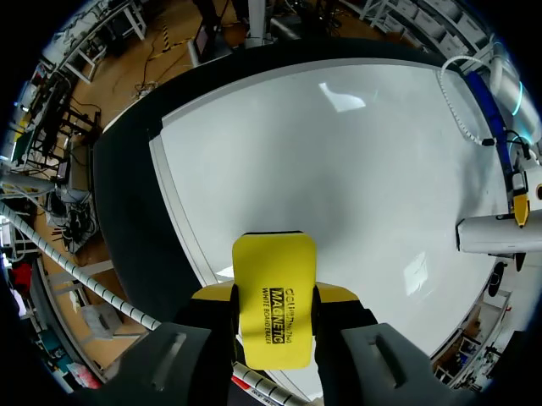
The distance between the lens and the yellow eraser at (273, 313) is 9 centimeters.
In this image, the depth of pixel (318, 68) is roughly 17 centimeters.
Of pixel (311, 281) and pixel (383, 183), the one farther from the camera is pixel (383, 183).
